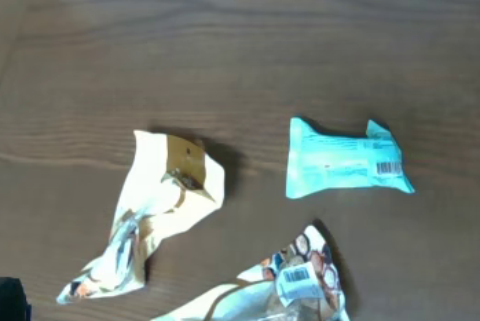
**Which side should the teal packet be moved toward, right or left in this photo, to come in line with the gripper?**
left

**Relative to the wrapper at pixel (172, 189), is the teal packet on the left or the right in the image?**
right

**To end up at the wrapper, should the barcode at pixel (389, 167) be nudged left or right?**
left

